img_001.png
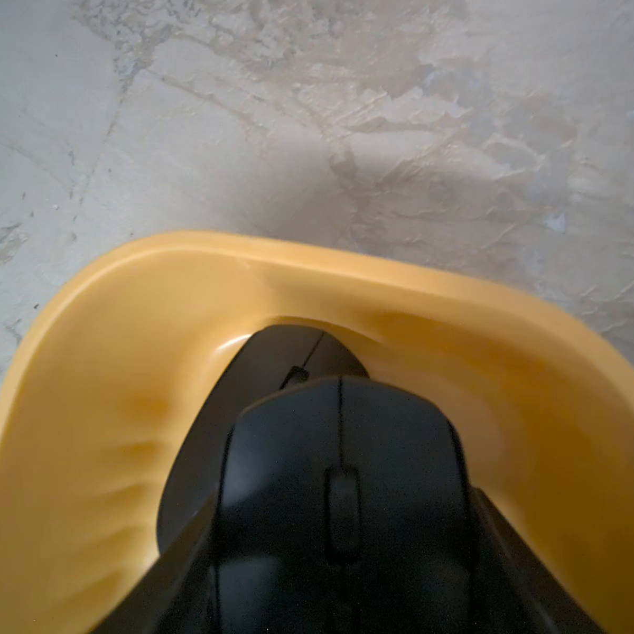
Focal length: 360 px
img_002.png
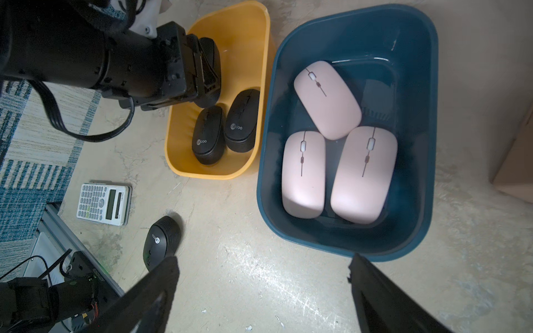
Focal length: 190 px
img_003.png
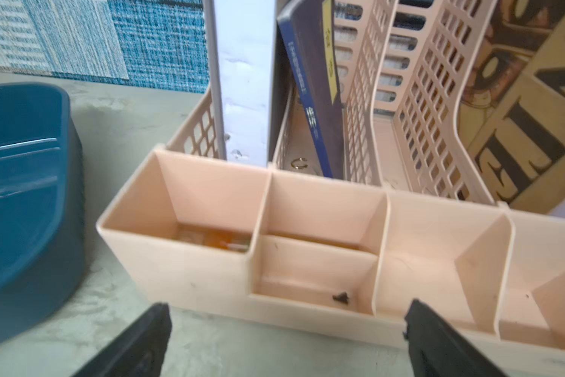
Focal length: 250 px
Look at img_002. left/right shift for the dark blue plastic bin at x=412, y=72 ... Right by 16.6 centimetres
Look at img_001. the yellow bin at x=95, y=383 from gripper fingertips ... 8.8 centimetres
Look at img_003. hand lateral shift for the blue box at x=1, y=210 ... Left by 27.4 centimetres
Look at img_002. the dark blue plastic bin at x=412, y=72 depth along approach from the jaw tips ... 17.0 centimetres
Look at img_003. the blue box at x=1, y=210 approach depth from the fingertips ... 13.8 centimetres
